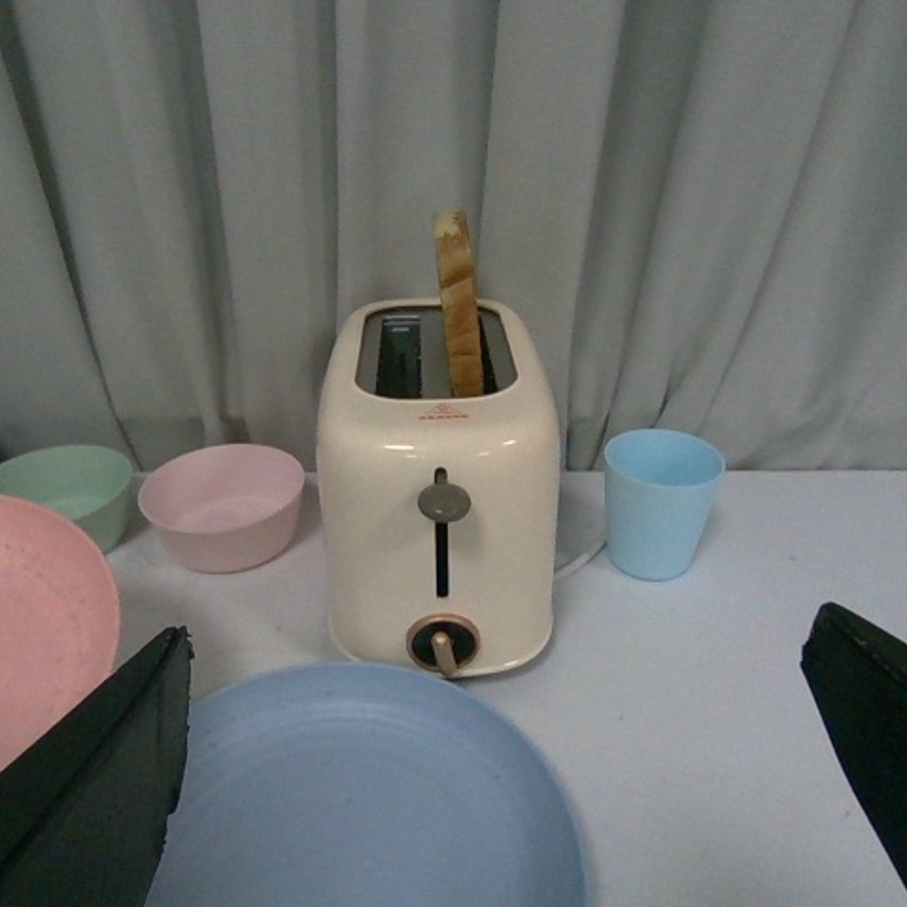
The gripper tips — how far from the toaster at [443, 494] (inches)? Reply in plain English.
approx 9.6 inches
Compute the x-y correction (end-effector frame, no approach) needed to point the gripper at the blue plate at [369, 794]. [inches] Reply in plain English.
Shift 1.1 inches to the left and 10.0 inches down.
Compute the distance along the gripper's forward axis from the finger tips to the blue plate at [369, 794]. [inches] Reply in plain English.
6.3 inches in the pointing direction.
